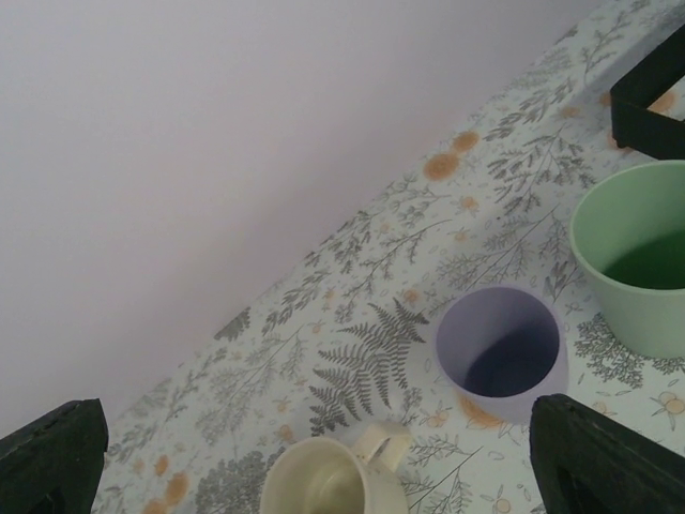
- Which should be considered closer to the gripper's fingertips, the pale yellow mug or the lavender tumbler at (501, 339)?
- The lavender tumbler.
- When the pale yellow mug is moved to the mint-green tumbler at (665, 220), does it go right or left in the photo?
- Right.
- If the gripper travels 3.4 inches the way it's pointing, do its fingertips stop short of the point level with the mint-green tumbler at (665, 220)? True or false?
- True.
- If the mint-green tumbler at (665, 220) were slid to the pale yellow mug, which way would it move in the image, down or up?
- Down.
